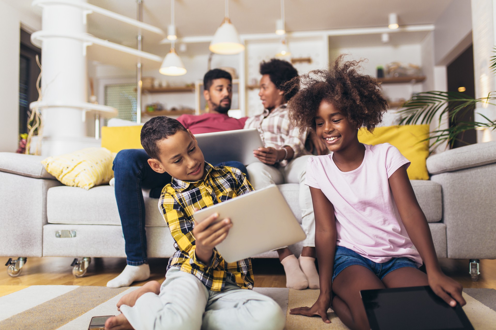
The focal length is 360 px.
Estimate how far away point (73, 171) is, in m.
1.747
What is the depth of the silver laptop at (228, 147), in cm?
162.1
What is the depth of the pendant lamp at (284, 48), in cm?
422.3
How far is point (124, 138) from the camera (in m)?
2.209
